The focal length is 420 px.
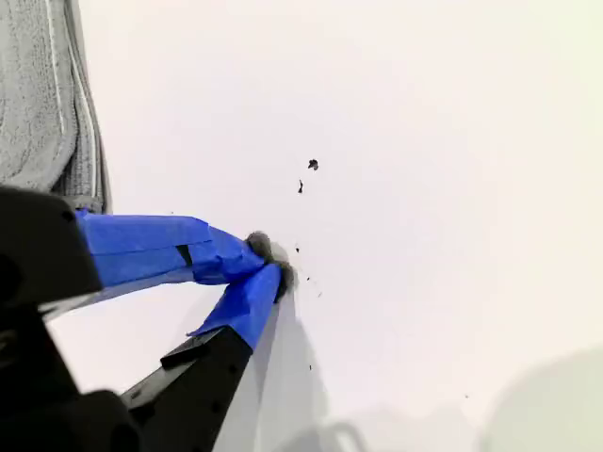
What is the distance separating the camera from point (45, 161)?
196 mm

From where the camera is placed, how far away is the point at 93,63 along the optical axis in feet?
0.604

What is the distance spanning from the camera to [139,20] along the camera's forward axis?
0.570ft

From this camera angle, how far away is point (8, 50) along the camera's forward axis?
21.2 centimetres

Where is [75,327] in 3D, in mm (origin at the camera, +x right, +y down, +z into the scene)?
(-96, 43, 179)

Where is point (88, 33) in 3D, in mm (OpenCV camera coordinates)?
(-95, -84, 186)

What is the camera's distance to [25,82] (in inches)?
8.04

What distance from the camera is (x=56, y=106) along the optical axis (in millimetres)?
195

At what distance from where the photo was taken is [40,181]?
19.5 centimetres

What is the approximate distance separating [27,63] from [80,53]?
3.8 centimetres

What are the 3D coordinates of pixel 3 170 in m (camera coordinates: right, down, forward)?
(-0.148, -0.027, 0.209)

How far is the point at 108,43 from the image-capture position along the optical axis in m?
0.181

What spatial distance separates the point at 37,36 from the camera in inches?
7.94
